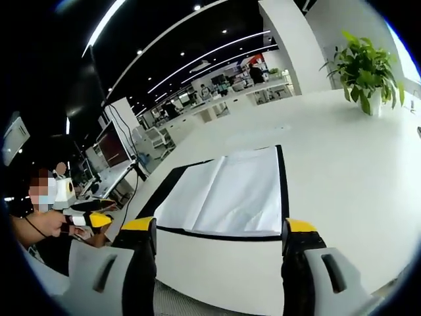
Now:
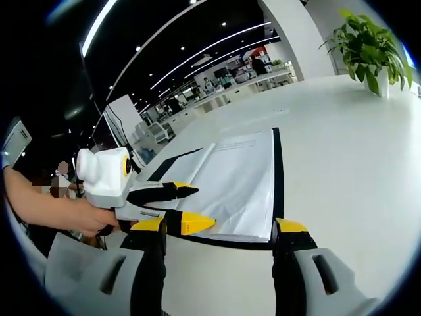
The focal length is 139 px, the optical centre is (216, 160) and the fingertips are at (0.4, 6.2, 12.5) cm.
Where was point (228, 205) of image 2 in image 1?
[248, 210]
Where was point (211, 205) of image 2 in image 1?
[232, 209]
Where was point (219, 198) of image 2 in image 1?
[238, 204]
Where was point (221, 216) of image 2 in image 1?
[243, 218]
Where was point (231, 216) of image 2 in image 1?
[252, 218]
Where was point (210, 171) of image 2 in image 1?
[226, 182]
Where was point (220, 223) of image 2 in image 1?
[243, 223]
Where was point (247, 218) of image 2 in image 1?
[265, 218]
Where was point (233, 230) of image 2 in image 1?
[256, 227]
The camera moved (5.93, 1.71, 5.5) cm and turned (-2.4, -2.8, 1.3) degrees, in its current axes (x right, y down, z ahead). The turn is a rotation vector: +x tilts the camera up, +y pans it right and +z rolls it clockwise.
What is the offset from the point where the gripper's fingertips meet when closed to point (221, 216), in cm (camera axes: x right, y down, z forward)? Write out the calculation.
Same point in image 1: (243, 218)
Lens distortion: too large to triangulate
Depth ≈ 19.1 cm
Right of the camera ≈ 0.8 cm
Down from the camera ≈ 8.1 cm
From the fingertips = (right, down, depth) − fingertips = (0.8, 8.1, 19.1) − (0.4, 6.2, 12.5) = (0.4, 1.9, 6.6) cm
Between the fingers? no
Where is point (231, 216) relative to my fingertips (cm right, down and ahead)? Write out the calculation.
Same point in image 1: (252, 218)
Lens distortion: too large to triangulate
Depth ≈ 18.0 cm
Right of the camera ≈ 2.1 cm
Down from the camera ≈ 7.7 cm
From the fingertips = (right, down, depth) − fingertips = (2.1, 7.7, 18.0) − (0.4, 6.2, 12.5) = (1.7, 1.5, 5.5) cm
Between the fingers? no
